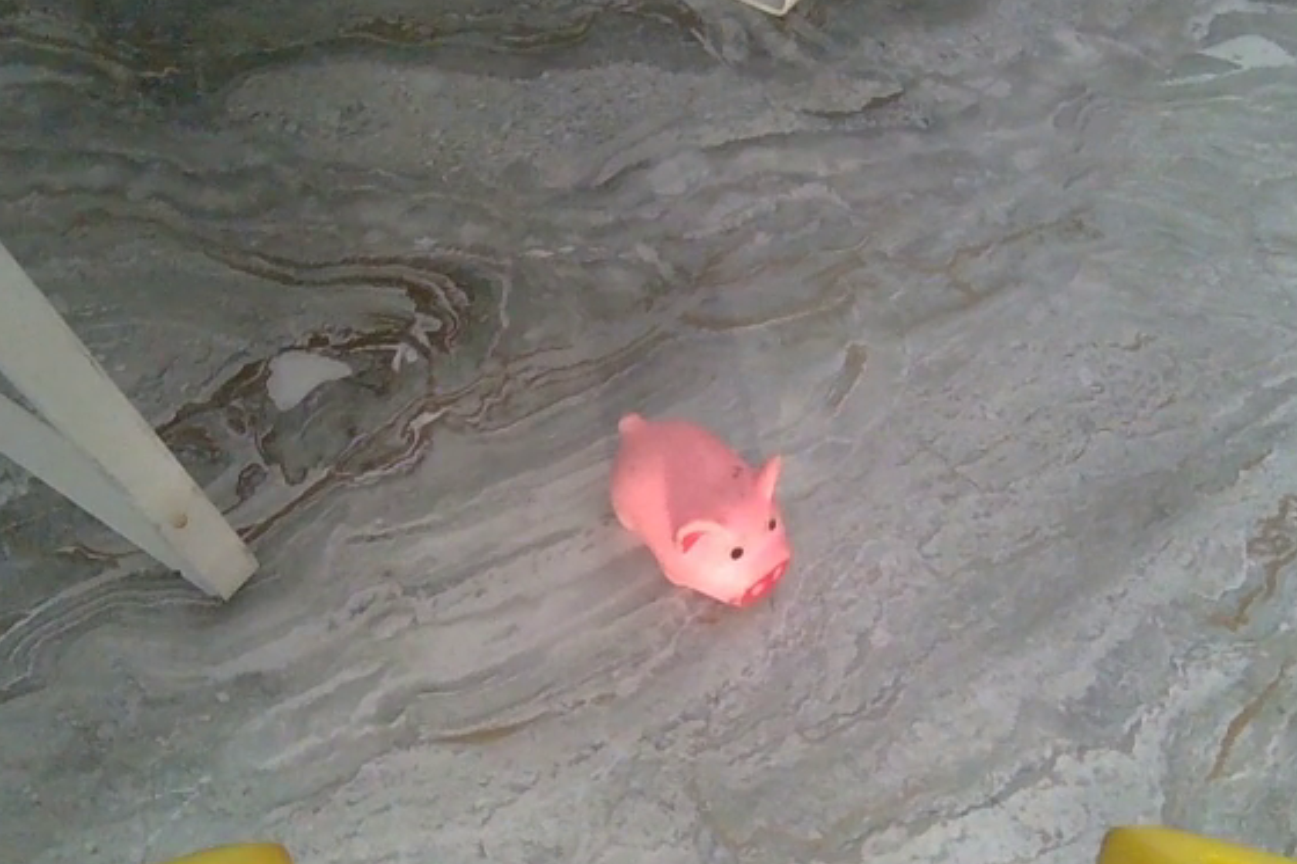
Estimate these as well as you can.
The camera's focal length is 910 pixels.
### the pig @ (702, 508), width
Tell me briefly.
About 1.7 in, judging by the image.

### Which of the two, the pig @ (702, 508) or the white square-section metal leg @ (96, 448), is further from the camera? Answer in a sentence.
The pig is further.

